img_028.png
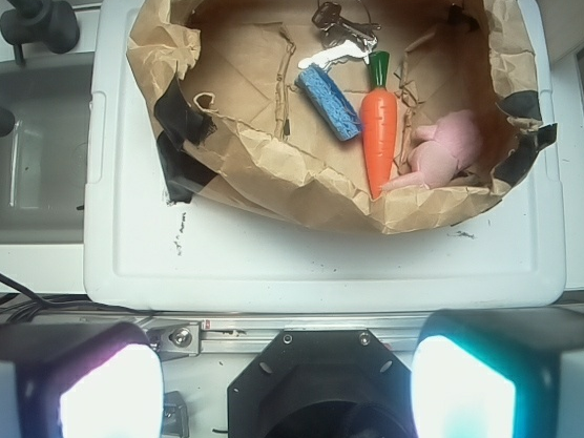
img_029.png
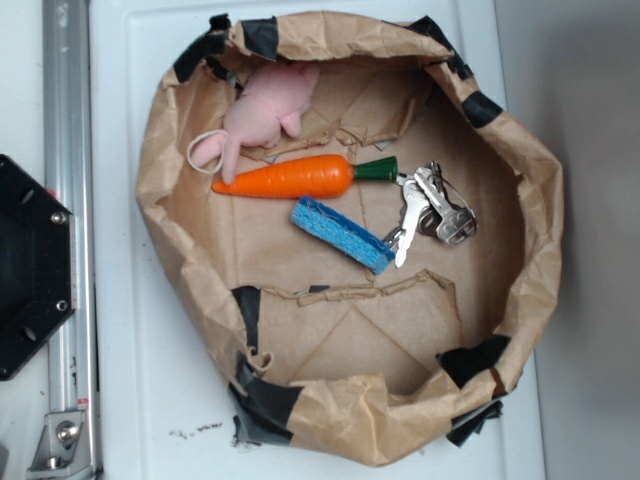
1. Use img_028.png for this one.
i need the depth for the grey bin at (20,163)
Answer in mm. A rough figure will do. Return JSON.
{"answer_mm": 319}
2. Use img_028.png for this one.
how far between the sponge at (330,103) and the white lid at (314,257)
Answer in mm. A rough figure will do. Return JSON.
{"answer_mm": 129}
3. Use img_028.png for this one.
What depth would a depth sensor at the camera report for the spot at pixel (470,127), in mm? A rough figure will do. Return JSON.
{"answer_mm": 276}
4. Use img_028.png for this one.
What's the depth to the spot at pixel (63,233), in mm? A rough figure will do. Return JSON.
{"answer_mm": 308}
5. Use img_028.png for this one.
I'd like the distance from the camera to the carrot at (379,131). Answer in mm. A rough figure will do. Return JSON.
{"answer_mm": 289}
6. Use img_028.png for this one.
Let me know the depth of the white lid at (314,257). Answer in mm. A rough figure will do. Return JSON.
{"answer_mm": 297}
